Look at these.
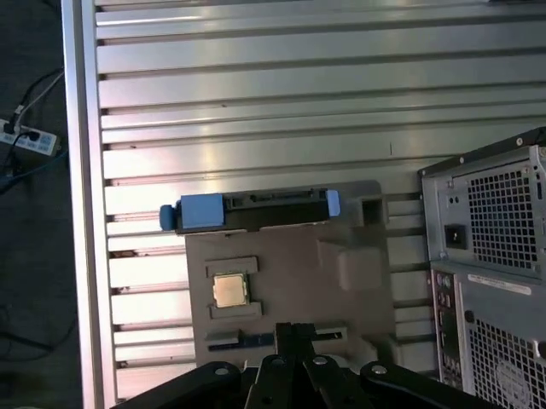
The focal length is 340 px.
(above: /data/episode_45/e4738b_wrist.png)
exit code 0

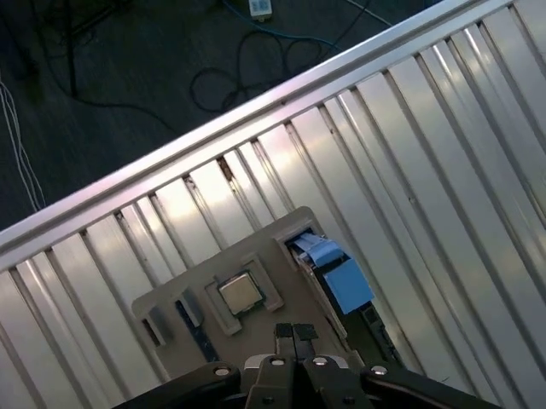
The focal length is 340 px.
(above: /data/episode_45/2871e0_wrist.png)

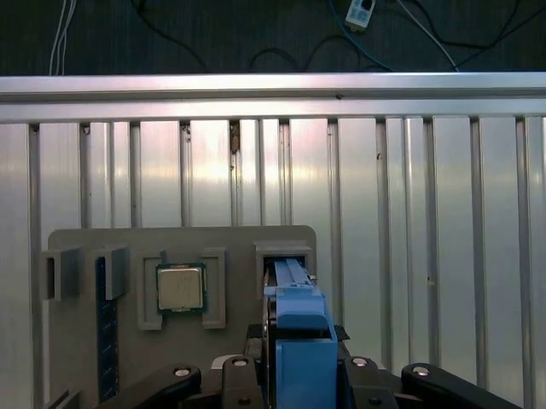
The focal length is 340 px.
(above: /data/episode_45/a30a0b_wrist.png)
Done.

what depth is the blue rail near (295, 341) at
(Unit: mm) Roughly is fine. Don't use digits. One hundred twenty millimetres
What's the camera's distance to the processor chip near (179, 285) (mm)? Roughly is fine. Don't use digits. Two hundred forty-seven millimetres
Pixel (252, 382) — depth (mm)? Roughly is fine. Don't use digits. One hundred millimetres
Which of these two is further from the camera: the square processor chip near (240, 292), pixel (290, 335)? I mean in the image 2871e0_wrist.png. The square processor chip near (240, 292)
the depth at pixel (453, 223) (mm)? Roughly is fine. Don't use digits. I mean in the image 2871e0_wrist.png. Three hundred fifty-eight millimetres
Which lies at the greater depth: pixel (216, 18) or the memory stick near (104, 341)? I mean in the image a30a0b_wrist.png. Pixel (216, 18)
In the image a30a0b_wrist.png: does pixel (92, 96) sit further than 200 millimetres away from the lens Yes
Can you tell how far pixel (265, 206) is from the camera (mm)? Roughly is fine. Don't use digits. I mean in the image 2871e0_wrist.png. Three hundred fifty-one millimetres
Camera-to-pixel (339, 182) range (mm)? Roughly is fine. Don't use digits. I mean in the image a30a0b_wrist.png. Two hundred seventy-seven millimetres
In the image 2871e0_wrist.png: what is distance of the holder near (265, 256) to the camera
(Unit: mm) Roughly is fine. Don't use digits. Three hundred forty millimetres
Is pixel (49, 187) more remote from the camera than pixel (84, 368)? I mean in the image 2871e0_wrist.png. Yes
